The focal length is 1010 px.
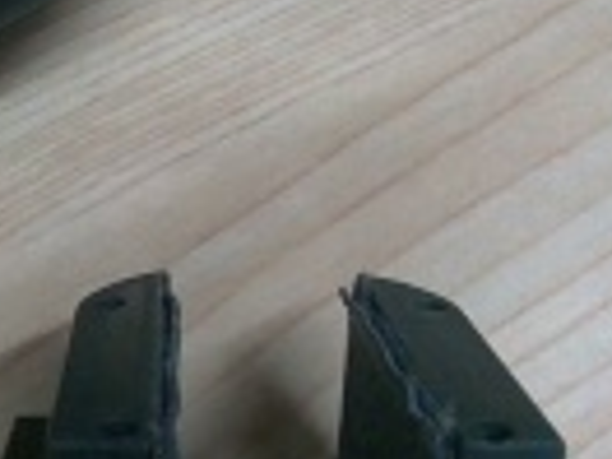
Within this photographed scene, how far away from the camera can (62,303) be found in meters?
0.114

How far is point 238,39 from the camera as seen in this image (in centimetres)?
13.7

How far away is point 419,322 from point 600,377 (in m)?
0.042

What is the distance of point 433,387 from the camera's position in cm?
7.7

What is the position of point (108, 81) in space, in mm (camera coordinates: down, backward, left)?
(-19, -131, 26)

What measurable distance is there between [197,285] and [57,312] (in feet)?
0.055

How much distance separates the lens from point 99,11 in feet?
0.447

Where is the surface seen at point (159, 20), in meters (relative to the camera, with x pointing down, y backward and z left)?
(-0.028, -0.137, 0.020)

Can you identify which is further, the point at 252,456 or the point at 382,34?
the point at 382,34

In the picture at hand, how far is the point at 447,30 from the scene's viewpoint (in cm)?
14.3

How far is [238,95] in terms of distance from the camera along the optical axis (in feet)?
0.435

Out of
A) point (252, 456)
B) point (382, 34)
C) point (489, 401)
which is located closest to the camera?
point (489, 401)

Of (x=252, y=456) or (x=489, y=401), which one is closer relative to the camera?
(x=489, y=401)

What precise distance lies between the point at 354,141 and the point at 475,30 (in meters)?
0.025

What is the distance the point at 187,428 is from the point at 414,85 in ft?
0.184

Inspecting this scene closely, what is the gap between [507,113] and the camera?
0.137 m

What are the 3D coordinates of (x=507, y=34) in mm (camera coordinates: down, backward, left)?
(-26, -144, -26)

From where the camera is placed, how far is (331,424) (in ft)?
0.368

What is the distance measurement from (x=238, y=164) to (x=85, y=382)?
55mm

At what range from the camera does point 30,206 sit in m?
0.120

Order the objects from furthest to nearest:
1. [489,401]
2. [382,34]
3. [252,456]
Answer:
[382,34], [252,456], [489,401]
